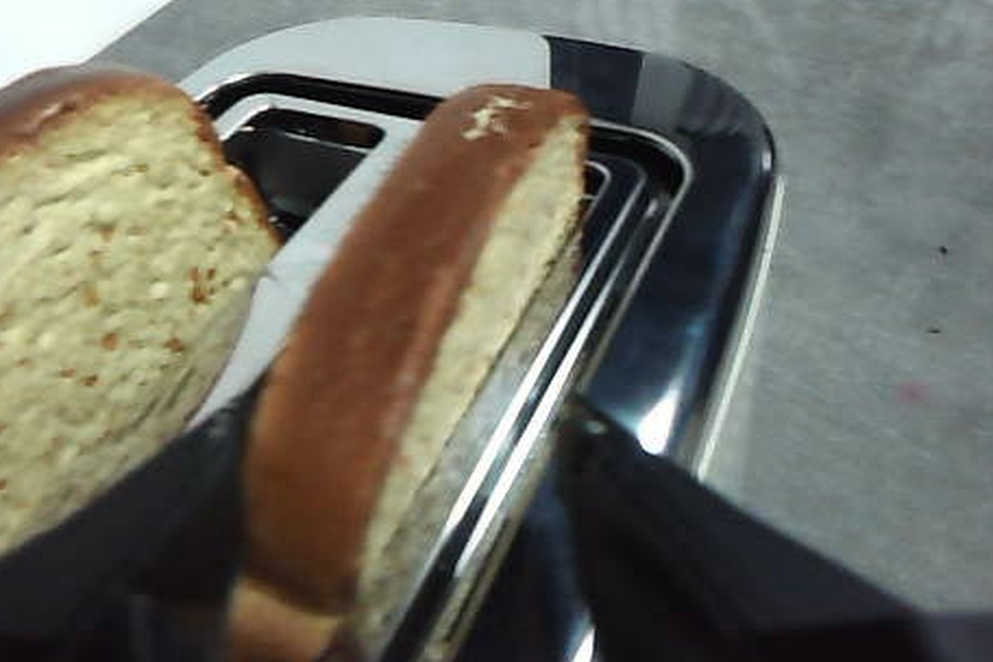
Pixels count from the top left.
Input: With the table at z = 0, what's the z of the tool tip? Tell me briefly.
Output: The tips are 20.0 centimeters up.
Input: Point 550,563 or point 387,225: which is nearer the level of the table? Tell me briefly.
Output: Point 550,563 is lower.
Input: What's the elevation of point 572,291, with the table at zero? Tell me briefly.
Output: Its height is 18.1 centimeters.
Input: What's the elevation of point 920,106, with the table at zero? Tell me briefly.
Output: It's 0.0 centimeters up.
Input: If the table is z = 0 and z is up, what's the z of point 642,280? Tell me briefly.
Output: It's 18.0 centimeters up.
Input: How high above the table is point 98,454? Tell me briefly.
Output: It's 17.7 centimeters up.
